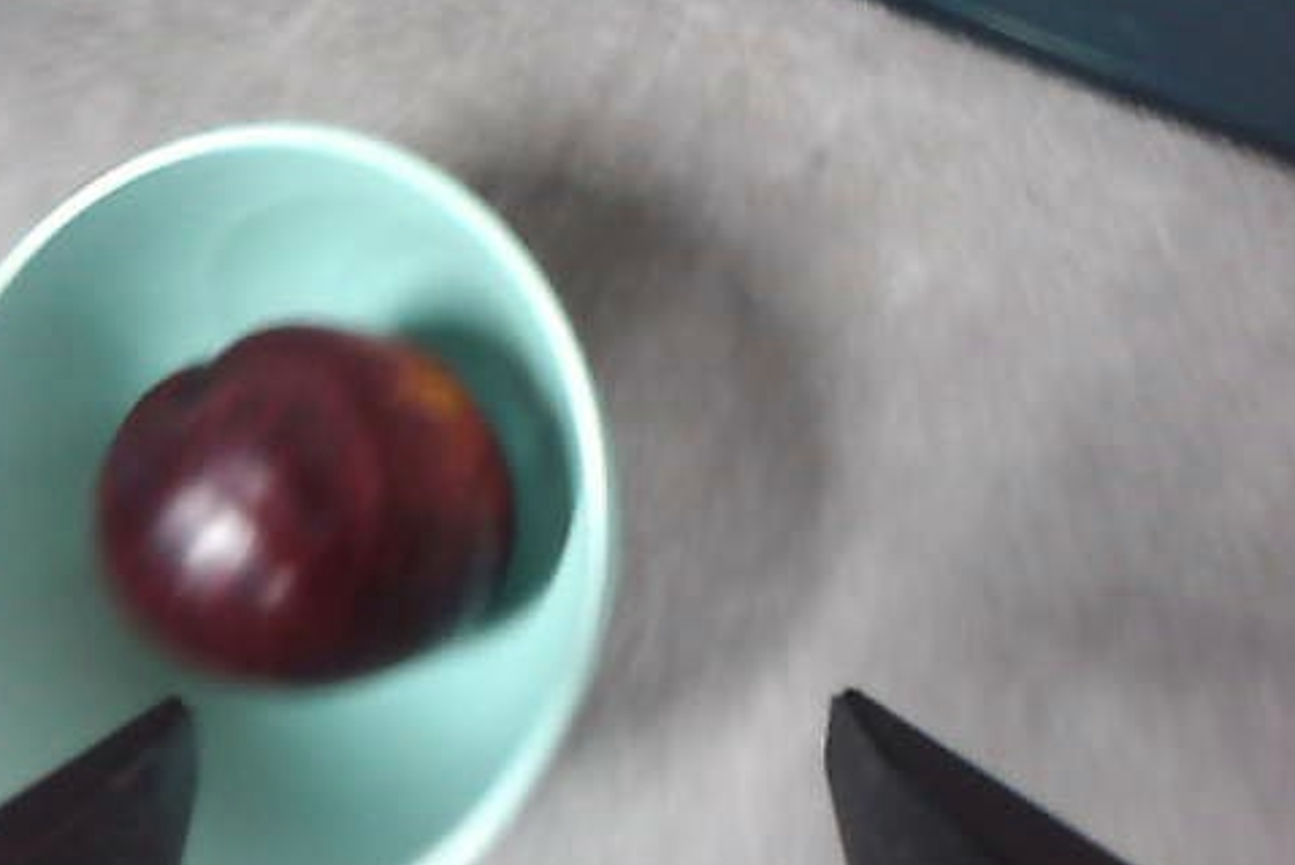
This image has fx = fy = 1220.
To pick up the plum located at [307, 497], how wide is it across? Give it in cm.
Maybe 6.1cm.
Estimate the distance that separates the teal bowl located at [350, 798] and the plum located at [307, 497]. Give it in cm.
I'd say 5.6cm.
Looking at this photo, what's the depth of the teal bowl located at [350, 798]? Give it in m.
The camera is 0.195m from the teal bowl located at [350, 798].
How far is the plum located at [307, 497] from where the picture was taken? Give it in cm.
Estimated at 16.7cm.
